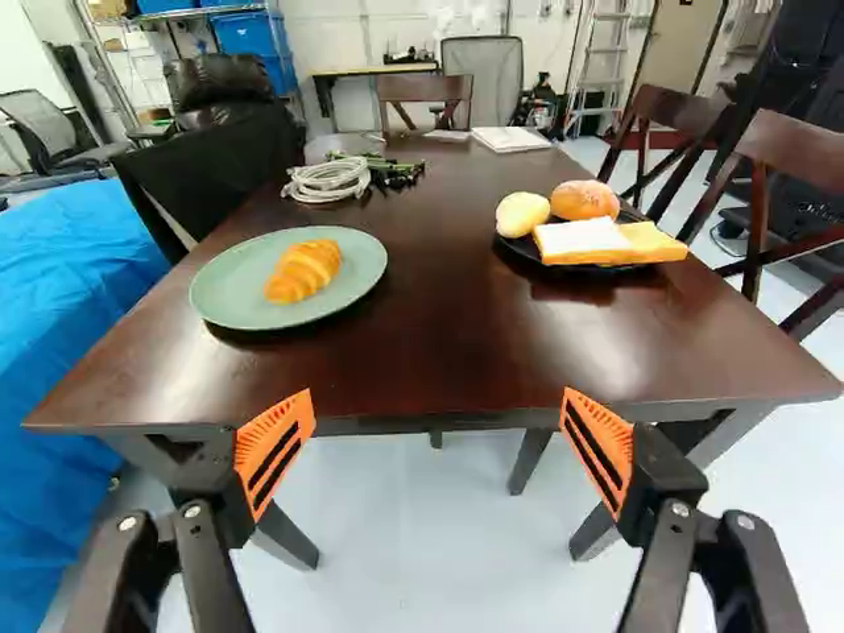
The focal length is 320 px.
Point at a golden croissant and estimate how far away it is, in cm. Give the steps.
Location: (305, 271)
Edges: (283, 252), (320, 289)
Span in the image = √((320 − 283)² + (289 − 252)²) = 52 px
Real span ≈ 6.7 cm
Depth = focal length × real span / span in the image = 320 × 6.7 / 52 = 41.2 cm
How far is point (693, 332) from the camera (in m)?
0.35
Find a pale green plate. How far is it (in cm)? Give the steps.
Location: (227, 294)
Edges: (194, 306), (385, 249)
Span in the image = √((385 − 194)² + (306 − 249)²) = 199 px
Real span ≈ 24.9 cm
Depth = focal length × real span / span in the image = 320 × 24.9 / 199 = 40.0 cm
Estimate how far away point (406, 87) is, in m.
1.08
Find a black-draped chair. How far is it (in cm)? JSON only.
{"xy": [199, 173], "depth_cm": 60.4}
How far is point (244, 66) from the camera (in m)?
2.28
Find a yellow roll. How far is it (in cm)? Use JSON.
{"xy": [524, 212], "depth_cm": 48.1}
